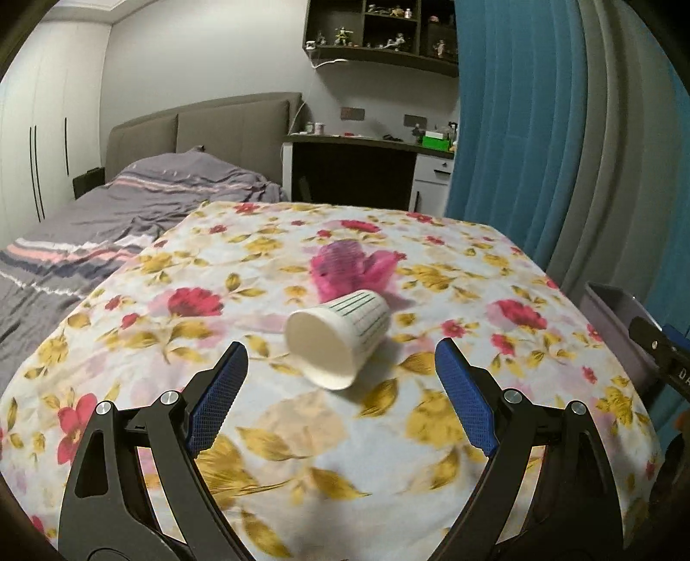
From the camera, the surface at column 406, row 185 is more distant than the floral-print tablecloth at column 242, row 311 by 117.7 centimetres.
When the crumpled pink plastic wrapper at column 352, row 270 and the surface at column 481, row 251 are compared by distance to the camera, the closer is the crumpled pink plastic wrapper at column 352, row 270.
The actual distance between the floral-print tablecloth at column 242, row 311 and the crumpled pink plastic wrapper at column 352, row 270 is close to 13.1 centimetres.
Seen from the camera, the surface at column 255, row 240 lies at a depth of 44.0 centimetres.
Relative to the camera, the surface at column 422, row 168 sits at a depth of 129.4 centimetres.
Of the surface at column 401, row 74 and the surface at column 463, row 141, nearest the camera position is the surface at column 463, row 141.
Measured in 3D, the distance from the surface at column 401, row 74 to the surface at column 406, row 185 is 92.0 centimetres.
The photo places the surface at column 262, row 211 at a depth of 58.7 centimetres.
